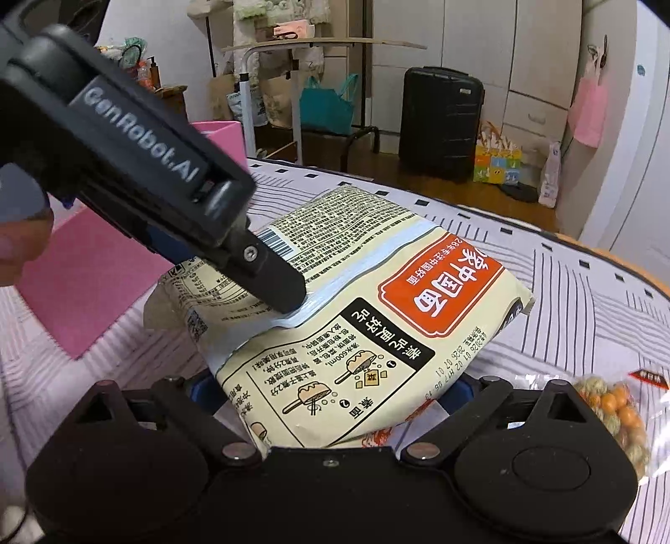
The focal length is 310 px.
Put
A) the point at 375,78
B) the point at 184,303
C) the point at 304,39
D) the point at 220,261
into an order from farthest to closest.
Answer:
the point at 375,78, the point at 304,39, the point at 184,303, the point at 220,261

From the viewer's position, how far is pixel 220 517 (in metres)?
0.040

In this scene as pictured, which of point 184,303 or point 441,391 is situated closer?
point 441,391

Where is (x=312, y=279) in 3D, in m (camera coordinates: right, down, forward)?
(-0.008, -0.006, 0.137)

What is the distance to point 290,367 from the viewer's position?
0.110 m

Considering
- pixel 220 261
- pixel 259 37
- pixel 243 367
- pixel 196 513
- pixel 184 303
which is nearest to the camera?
pixel 196 513

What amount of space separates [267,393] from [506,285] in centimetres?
11.6

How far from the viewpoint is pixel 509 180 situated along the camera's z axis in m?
1.346

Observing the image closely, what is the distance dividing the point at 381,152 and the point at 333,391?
171.2cm

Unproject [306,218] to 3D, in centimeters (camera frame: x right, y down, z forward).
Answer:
(-1.3, -4.1, 16.8)

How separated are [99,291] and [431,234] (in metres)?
0.261

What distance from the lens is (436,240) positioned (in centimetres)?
15.0

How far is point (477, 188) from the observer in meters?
1.341

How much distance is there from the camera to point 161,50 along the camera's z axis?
110.9 centimetres

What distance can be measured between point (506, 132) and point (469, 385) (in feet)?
5.454

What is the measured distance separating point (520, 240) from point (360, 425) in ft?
1.068

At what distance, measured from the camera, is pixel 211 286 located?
14.1cm

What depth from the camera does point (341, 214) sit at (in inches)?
6.66

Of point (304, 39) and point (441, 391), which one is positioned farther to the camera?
point (304, 39)

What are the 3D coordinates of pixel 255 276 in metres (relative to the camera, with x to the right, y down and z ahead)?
(-0.026, -0.006, 0.109)

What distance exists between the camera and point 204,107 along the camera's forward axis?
155.6 centimetres

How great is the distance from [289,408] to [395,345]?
0.146 ft

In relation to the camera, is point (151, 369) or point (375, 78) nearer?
point (151, 369)
